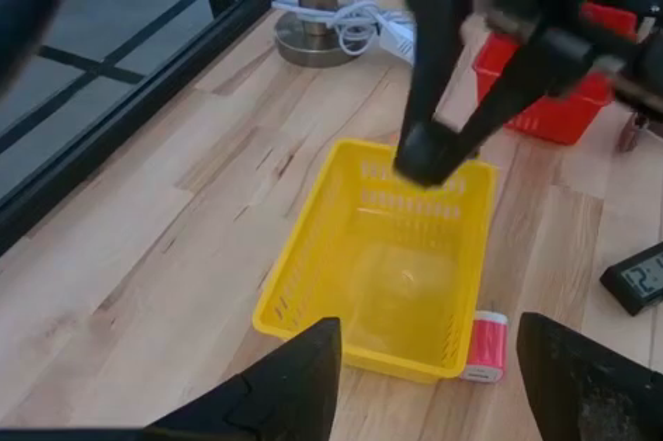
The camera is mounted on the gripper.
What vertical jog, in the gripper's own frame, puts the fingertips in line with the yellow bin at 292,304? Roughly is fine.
Down 6 centimetres

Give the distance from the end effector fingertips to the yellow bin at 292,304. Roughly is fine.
About 18 centimetres

